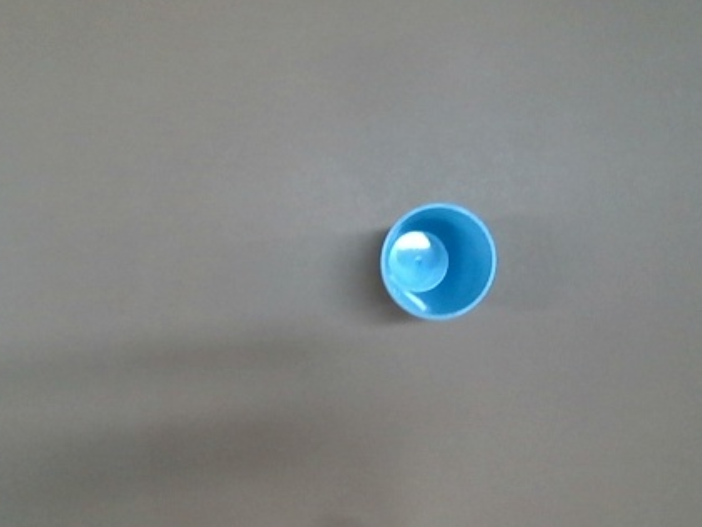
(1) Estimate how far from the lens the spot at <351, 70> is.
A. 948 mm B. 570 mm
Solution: B.
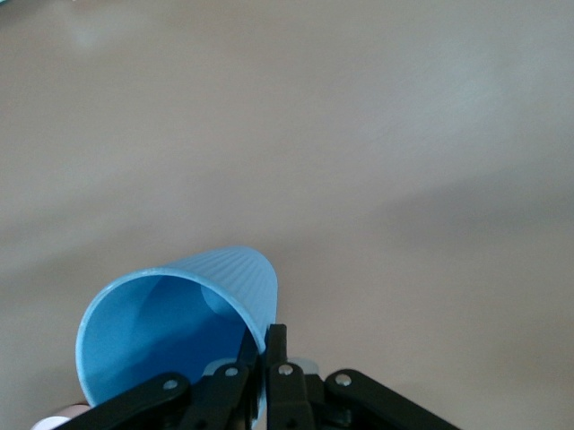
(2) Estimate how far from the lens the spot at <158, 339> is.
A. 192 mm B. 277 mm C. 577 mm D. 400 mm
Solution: A.
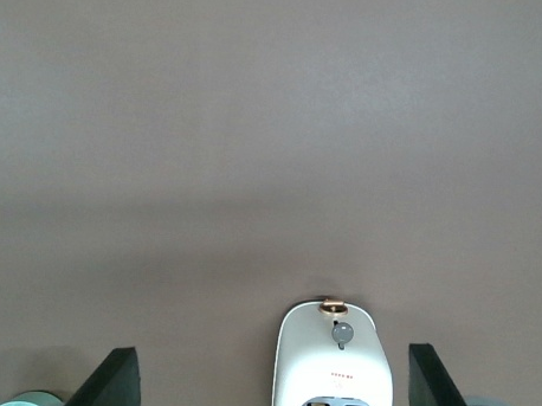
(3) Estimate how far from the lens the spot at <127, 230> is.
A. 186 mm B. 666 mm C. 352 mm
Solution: B.
